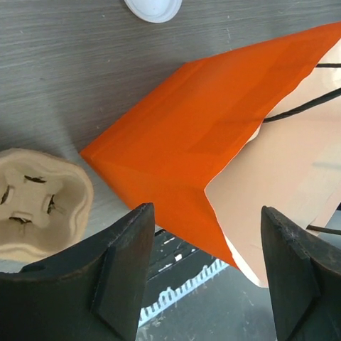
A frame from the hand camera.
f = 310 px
Input: What is the distance between the bag at (x=195, y=135) and pixel (x=201, y=327), measured point to point? Roughly is fine.
Output: 43 cm
Input: How far away does pixel (x=201, y=327) sit from the point where this was shot? Roughly is fine.
Output: 55 cm
Input: Does the camera see the bag at (x=195, y=135) from a shorter distance than pixel (x=196, y=326)? Answer yes or no.
Output: Yes
Input: Determine whether pixel (x=91, y=287) is positioned farther from the camera than pixel (x=204, y=166). Answer yes or no.
Output: No
Input: Quick one: depth of pixel (x=12, y=42)? Roughly is fine.
Output: 35 cm
Input: How much distance separates the camera from pixel (x=31, y=207)? Roughly is fine.
Output: 35 cm
